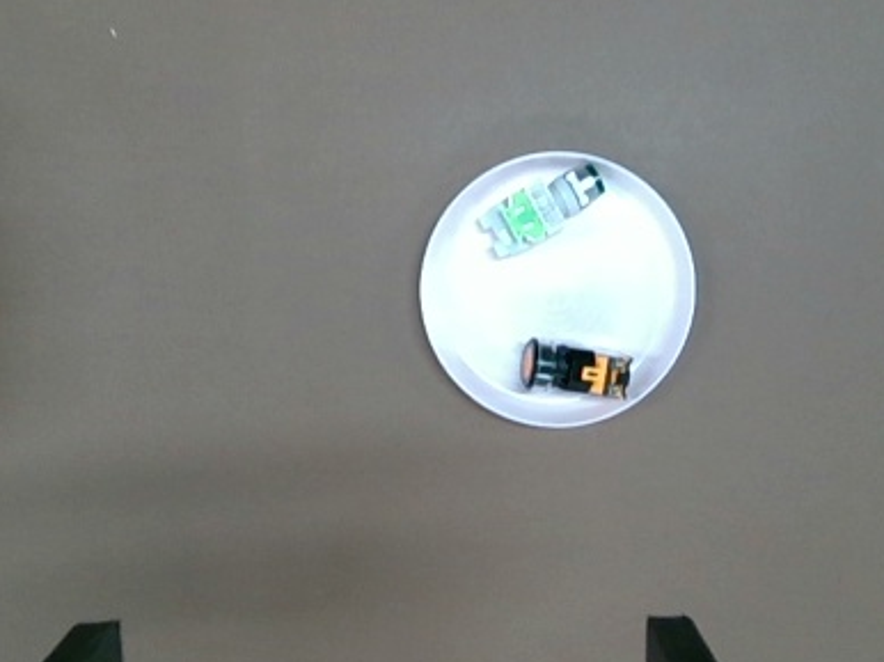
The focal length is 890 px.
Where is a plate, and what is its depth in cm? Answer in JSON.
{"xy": [608, 287], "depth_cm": 61.0}
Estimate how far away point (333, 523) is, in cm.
62.1
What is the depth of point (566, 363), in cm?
58.6
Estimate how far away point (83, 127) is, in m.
0.612
